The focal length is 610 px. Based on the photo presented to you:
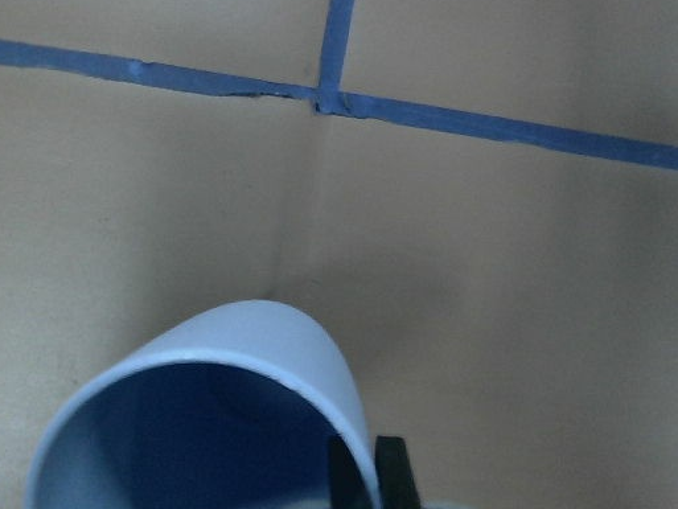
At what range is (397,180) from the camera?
251 mm

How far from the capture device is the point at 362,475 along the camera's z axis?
0.435 feet

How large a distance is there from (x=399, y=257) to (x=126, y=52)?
0.454ft

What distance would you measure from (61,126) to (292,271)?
0.360 feet

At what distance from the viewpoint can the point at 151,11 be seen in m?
0.24

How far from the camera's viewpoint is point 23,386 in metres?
0.24

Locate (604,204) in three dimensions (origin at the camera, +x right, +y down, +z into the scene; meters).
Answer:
(0.111, -0.021, 0.257)

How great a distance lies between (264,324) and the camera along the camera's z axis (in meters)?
0.20

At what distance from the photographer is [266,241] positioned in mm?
248

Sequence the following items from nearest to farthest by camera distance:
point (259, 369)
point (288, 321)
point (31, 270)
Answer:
1. point (259, 369)
2. point (288, 321)
3. point (31, 270)

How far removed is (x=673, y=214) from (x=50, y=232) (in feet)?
0.84

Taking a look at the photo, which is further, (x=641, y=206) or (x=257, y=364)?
(x=641, y=206)

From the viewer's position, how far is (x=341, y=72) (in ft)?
0.82

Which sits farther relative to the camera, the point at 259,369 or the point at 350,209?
the point at 350,209

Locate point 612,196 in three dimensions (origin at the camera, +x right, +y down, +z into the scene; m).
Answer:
(0.114, -0.024, 0.257)

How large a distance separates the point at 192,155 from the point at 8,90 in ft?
0.25

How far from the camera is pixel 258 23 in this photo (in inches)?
9.72

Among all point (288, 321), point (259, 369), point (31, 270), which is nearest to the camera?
point (259, 369)

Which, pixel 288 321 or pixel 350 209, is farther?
pixel 350 209

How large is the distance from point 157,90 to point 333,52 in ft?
0.24

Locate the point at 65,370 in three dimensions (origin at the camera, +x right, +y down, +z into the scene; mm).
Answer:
(-110, 47, 244)

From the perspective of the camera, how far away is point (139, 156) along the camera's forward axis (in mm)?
245

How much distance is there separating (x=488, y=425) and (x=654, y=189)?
0.12 metres
